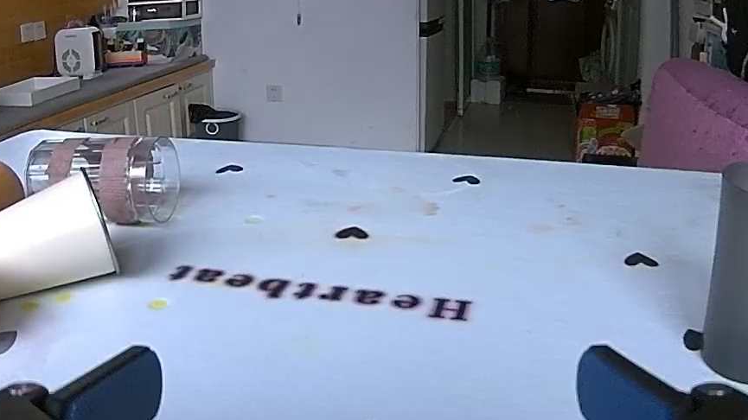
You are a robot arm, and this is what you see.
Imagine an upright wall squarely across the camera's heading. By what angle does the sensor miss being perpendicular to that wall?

68°

